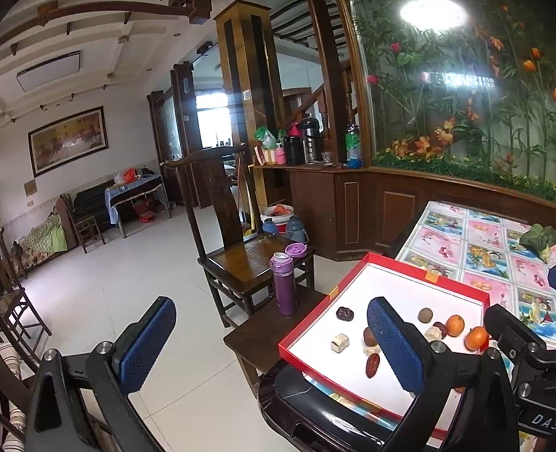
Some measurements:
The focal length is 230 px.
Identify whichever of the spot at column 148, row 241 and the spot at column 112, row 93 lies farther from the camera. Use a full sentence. Comparing the spot at column 112, row 93 and the spot at column 148, row 241, the more distant object is the spot at column 112, row 93.
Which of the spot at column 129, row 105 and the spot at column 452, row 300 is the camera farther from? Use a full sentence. Looking at the spot at column 129, row 105 and the spot at column 452, row 300, the one further back is the spot at column 129, row 105.
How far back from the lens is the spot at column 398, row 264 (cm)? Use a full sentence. The estimated depth of the spot at column 398, row 264 from the camera is 38 cm.
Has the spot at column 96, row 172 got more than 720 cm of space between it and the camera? No.
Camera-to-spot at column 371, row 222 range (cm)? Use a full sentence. Measured from the camera, the spot at column 371, row 222 is 161 cm away.
